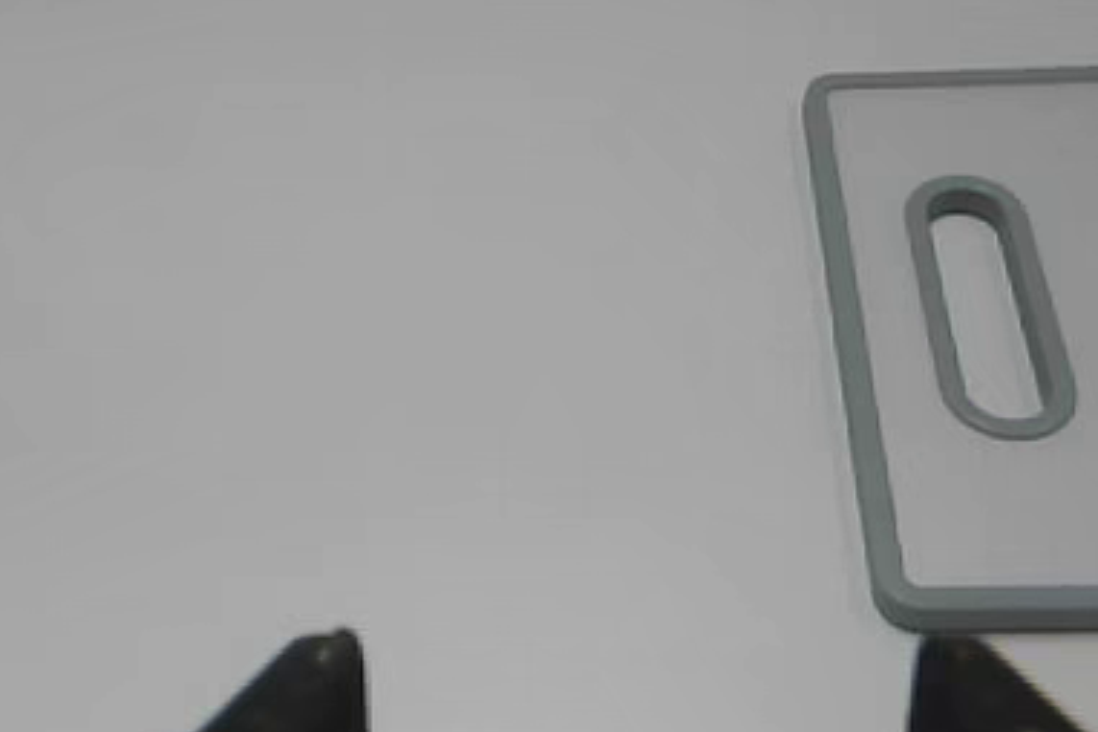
### Is the handle seen at [975, 197] more than 6.7 centimeters wide? Write 1 for yes and 0 for no.
0

### Which way sideways should the handle seen at [975, 197] move so that it sits halfway across the photo horizontally?
Left.

